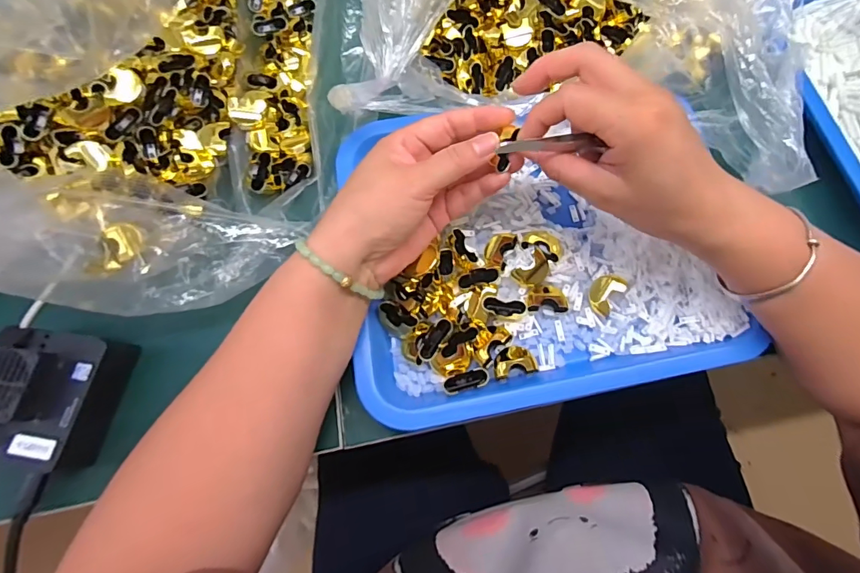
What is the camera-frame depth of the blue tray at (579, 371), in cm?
33.8
